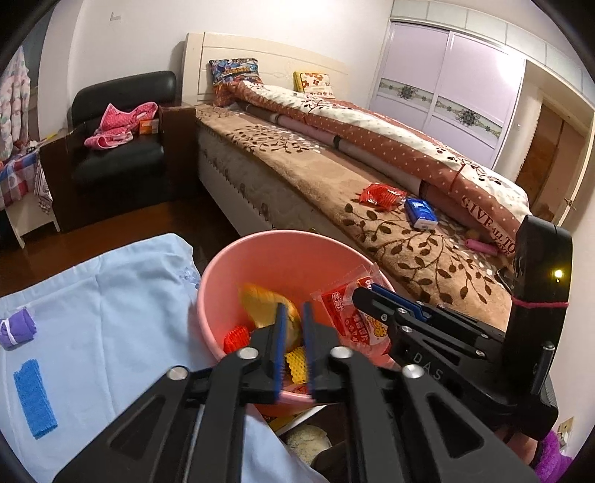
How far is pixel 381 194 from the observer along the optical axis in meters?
0.453

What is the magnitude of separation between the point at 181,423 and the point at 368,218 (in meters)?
0.446

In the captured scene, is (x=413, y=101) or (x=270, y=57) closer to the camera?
(x=270, y=57)

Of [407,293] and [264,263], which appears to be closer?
[264,263]

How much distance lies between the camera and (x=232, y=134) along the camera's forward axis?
0.786 m

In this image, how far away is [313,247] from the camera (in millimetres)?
325

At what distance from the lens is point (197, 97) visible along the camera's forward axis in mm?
1310

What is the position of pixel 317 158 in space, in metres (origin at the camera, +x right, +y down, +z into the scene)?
(0.063, -0.274, 0.627)

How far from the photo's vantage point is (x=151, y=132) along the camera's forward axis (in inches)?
42.48

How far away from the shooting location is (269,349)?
0.080 m

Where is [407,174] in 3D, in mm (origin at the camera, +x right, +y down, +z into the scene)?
(302, -209, 543)

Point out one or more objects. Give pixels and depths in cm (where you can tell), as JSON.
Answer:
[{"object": "blue tissue pack", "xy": [420, 212], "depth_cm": 42.0}, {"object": "purple roll", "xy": [17, 329]}, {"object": "bed", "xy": [335, 174], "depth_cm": 55.6}, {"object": "blue strip", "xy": [35, 398]}, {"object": "light blue cloth", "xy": [112, 316], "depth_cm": 19.5}, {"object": "red packet", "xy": [383, 194], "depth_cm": 44.9}]

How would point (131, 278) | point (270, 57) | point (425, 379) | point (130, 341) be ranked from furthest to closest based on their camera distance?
point (270, 57), point (131, 278), point (130, 341), point (425, 379)

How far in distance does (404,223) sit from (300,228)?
0.268 m

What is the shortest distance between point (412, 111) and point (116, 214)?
3.034 metres

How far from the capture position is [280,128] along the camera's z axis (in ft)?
2.881

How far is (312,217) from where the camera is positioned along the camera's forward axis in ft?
1.783

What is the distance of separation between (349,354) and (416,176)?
0.588m
